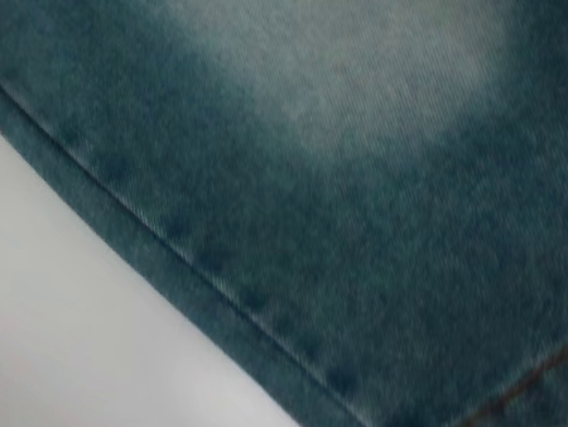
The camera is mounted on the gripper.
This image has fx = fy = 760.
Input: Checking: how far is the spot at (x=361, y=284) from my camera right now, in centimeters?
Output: Approximately 22.1 centimeters.
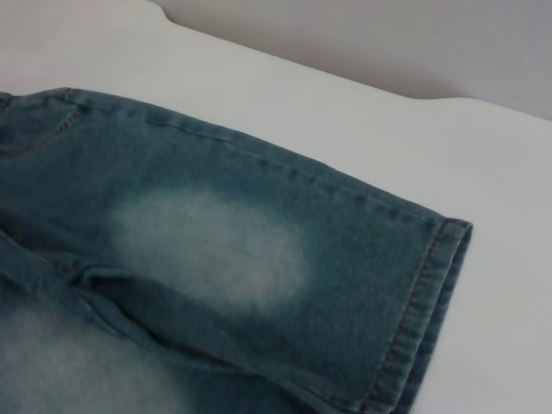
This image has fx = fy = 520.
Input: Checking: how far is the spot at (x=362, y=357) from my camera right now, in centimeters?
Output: Approximately 32.8 centimeters.
